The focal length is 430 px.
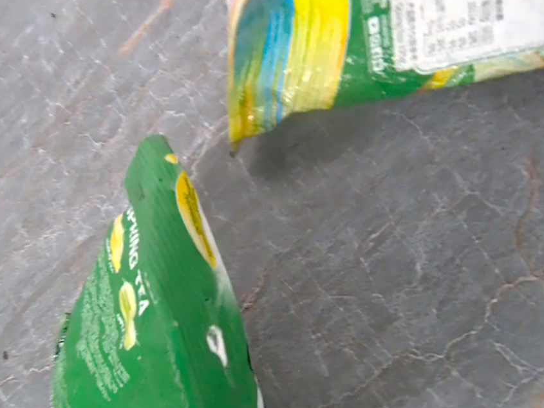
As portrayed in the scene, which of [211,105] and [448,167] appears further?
[211,105]

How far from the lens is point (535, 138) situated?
6.35 inches

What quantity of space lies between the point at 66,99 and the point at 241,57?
144 mm

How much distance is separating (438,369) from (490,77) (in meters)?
0.094

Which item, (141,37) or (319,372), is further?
(141,37)

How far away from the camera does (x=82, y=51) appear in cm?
27.5

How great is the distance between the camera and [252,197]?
0.642ft

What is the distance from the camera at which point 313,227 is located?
18.0 cm

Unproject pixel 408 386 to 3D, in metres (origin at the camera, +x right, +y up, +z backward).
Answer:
(0.046, -0.059, -0.148)

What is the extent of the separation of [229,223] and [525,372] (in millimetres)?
120

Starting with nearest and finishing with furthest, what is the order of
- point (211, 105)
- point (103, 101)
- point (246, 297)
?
point (246, 297) → point (211, 105) → point (103, 101)

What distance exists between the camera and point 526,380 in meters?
0.138

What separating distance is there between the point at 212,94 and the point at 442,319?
142 millimetres

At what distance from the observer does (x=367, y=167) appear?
180 mm

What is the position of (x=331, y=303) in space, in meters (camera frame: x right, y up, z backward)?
(0.022, -0.036, -0.167)

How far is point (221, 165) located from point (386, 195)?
7.6cm

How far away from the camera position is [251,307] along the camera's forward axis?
0.179m

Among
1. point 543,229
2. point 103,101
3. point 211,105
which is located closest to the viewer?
point 543,229

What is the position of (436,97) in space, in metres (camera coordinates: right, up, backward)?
(0.061, 0.036, -0.179)

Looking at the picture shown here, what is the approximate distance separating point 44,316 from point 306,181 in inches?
6.19

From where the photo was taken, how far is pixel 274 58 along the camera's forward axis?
6.78 inches

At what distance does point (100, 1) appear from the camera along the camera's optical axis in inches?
11.05

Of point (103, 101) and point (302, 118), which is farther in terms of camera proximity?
point (103, 101)
